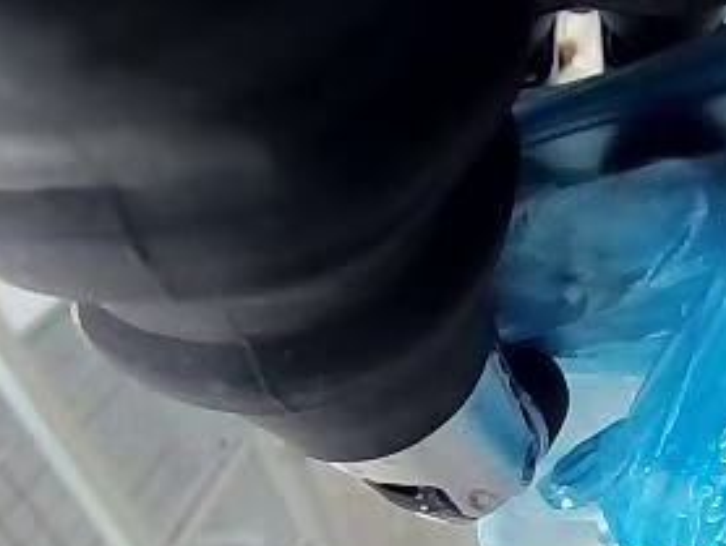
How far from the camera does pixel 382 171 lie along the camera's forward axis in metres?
0.064

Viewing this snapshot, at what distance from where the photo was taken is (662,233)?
98 mm

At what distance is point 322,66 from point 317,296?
0.021 meters

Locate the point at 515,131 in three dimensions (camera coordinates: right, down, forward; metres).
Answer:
(0.016, -0.015, 0.084)

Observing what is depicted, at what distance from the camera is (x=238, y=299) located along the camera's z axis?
0.069m

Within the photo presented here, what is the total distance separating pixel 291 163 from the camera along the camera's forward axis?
6.2 cm

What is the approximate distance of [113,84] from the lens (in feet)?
0.195

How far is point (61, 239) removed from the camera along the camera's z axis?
0.255ft

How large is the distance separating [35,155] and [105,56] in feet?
0.041

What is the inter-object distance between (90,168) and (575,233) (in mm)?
63

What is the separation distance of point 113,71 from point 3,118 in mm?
11

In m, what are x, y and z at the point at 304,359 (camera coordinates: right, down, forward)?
(-0.005, 0.008, 0.077)

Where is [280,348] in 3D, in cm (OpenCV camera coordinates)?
(-0.8, 0.7, 7.8)

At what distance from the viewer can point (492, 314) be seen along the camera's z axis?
0.346 ft

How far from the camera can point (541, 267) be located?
11.9 centimetres

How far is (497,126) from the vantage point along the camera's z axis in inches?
2.92
